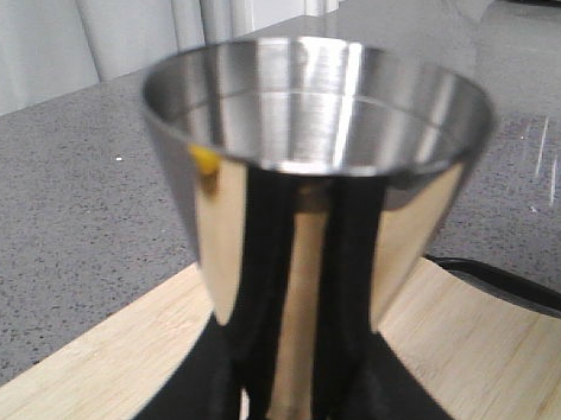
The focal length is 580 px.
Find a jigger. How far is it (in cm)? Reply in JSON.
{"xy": [319, 154], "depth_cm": 10.9}
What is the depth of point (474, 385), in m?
0.241
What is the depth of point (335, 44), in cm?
10.7
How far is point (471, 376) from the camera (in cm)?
24.4
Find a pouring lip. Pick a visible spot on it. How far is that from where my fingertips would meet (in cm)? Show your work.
Where the fingertips would meet: at (289, 349), depth ≈ 11.6 cm
Pouring lip: at (485, 109), depth ≈ 9.6 cm
Forward = object depth - fingertip depth = 9.6 - 11.6 = -2.0 cm
Right of the fingertips ≈ 3.2 cm
Down from the fingertips ≈ -4.5 cm
Straight-line distance = sqrt(forward^2 + right^2 + down^2) = sqrt((-2.0)^2 + 3.2^2 + (-4.5)^2) = 5.9 cm
